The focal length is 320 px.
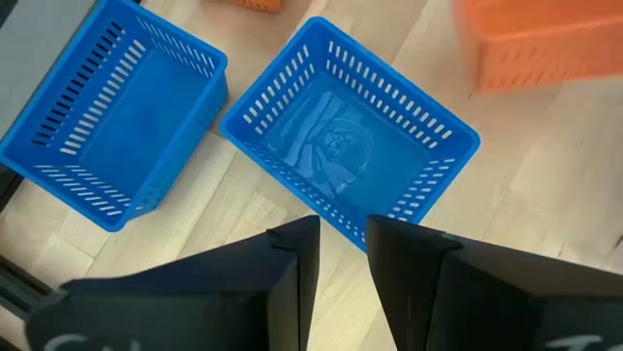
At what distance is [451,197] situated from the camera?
27.4 cm

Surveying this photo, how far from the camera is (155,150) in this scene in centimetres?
28.7

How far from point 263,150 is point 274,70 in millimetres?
73

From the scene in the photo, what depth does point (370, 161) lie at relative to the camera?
28.1 cm

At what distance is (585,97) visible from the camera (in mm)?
277

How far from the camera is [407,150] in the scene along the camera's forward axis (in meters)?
0.28

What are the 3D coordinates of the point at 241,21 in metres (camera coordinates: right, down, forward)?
(-0.070, -0.150, 0.302)

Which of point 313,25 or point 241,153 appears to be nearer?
point 313,25

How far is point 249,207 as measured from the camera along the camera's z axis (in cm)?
28.0

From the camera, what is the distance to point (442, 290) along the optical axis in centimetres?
6.1

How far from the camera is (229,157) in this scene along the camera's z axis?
0.940 ft

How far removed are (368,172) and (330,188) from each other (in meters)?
0.04

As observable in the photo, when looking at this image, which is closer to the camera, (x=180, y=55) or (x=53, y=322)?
(x=53, y=322)

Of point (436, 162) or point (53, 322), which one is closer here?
point (53, 322)

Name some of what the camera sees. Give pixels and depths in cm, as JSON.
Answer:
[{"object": "blue basket", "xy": [351, 146], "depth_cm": 28.3}]

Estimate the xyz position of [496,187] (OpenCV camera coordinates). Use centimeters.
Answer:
(15.9, 0.8, 27.3)

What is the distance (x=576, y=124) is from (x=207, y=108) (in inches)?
12.54

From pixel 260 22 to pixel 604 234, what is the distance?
0.36m
